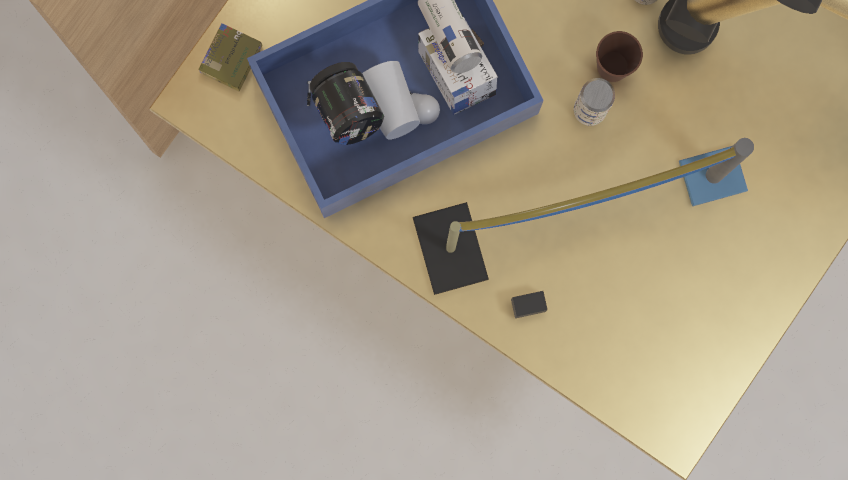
| depth of the cup at (618,56) | 3.18 metres |
| depth of the jar at (346,103) | 3.00 metres |
| depth of the box at (229,57) | 3.15 metres |
| depth of the surface at (590,34) | 3.19 metres |
| depth of the surface at (432,263) | 3.13 metres |
| depth of the surface at (285,47) | 3.06 metres |
| true distance the box at (229,57) to the cup at (618,56) | 0.62 metres |
